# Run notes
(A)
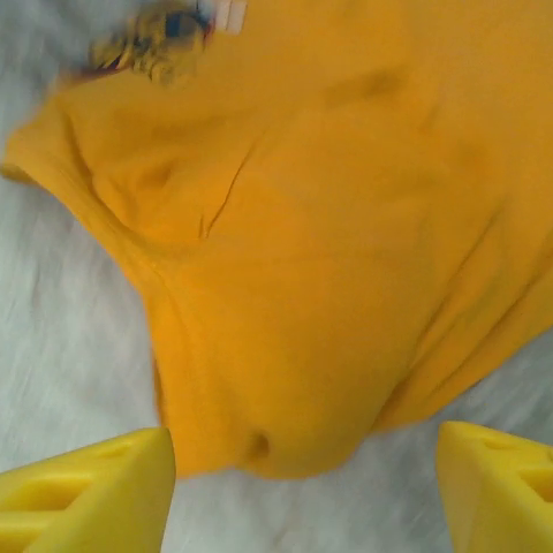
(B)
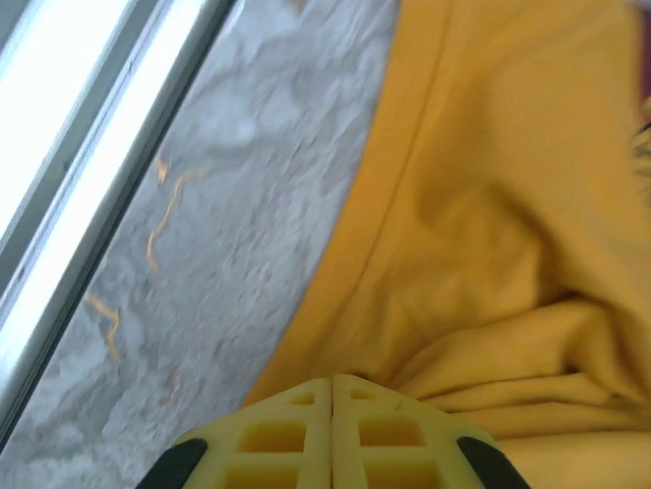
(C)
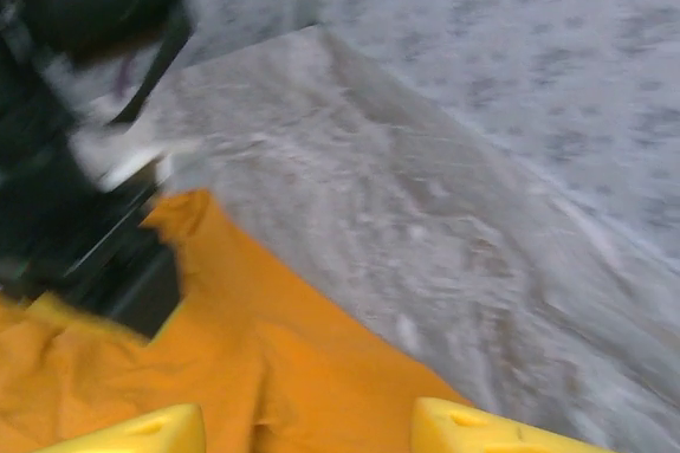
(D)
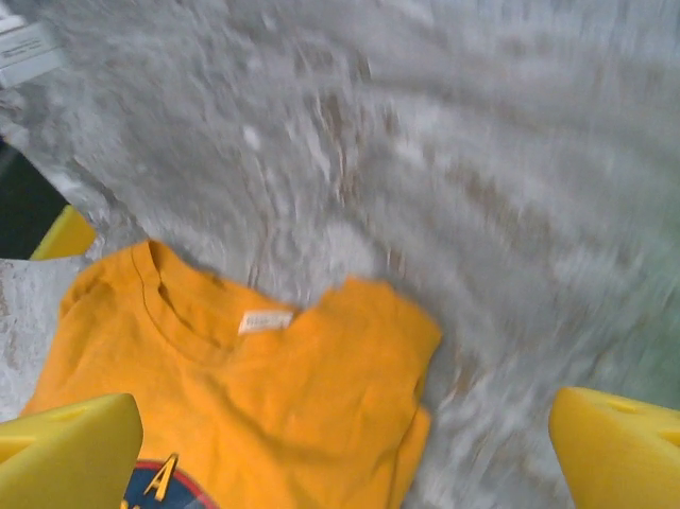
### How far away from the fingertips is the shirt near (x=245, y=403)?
7.0 inches.

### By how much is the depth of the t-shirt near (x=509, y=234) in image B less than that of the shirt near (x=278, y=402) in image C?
7.8 inches.

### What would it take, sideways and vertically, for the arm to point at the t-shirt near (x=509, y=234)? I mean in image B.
2.3 inches to the right, 0.7 inches up.

